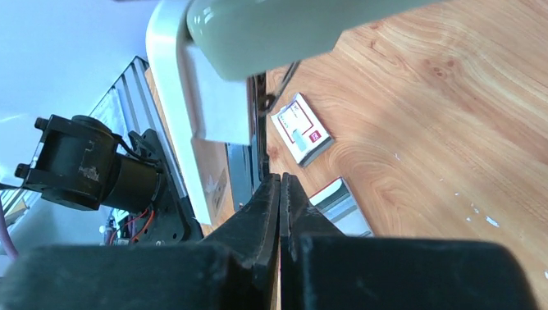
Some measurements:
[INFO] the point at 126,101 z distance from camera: 60.4 cm.
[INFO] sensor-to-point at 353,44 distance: 34.0 cm.
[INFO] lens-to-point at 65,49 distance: 58.5 cm.
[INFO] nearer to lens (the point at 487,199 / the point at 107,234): The point at 487,199.
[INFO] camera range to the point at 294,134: 33.0 cm.
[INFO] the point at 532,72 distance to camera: 23.4 cm.
